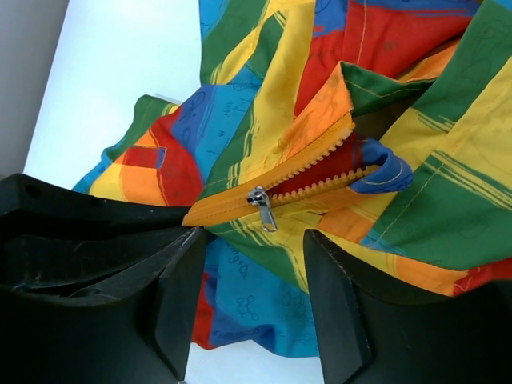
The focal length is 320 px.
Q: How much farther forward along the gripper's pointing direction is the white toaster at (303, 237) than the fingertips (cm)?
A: I don't see any white toaster in this image.
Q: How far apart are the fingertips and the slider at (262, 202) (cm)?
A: 1.7 centimetres
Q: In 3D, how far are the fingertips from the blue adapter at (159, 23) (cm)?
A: I can't find the blue adapter in this picture.
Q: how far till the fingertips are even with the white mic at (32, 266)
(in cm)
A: This image doesn't seem to have a white mic in it.
